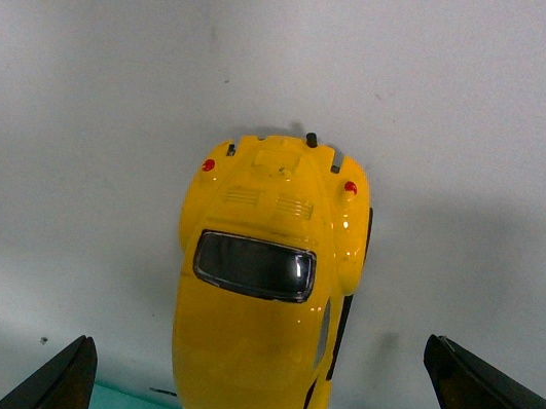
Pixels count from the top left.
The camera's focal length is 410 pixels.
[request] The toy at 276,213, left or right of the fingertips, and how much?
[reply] 0.3cm right
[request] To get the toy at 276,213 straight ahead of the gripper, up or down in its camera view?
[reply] up
